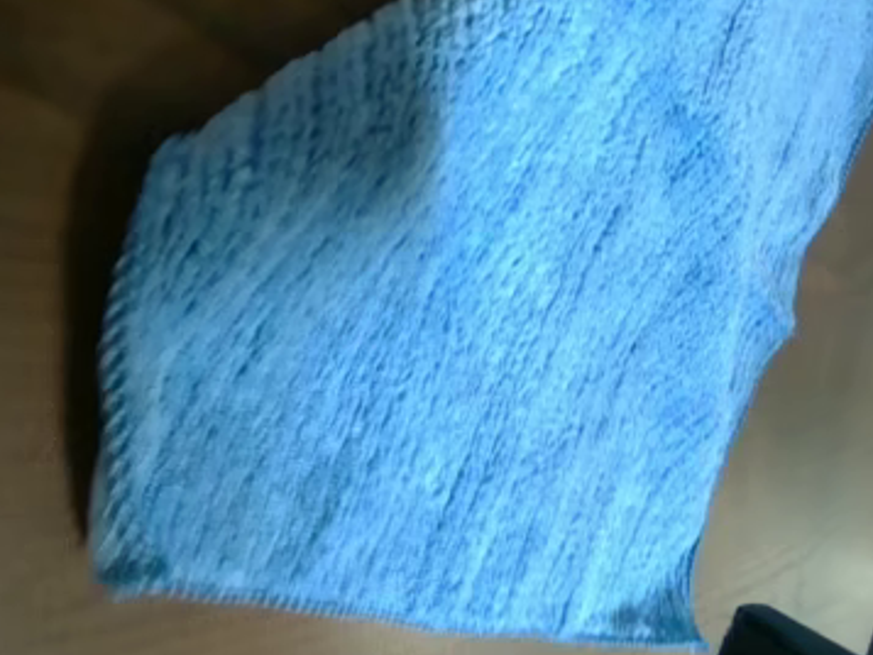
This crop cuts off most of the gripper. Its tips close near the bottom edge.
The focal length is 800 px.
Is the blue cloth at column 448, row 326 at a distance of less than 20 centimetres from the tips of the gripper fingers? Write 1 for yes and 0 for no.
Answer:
1
